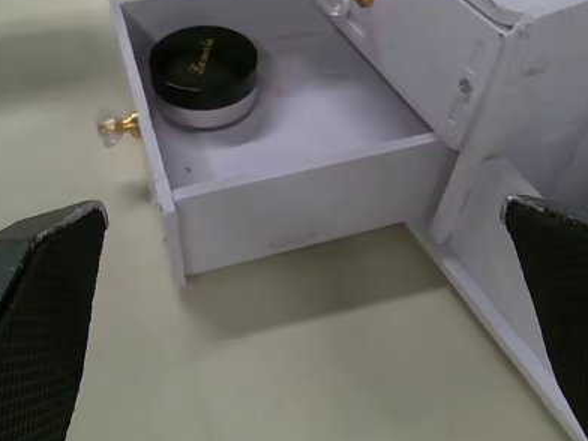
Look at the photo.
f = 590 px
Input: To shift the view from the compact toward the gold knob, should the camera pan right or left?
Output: left
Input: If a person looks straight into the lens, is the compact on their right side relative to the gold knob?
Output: no
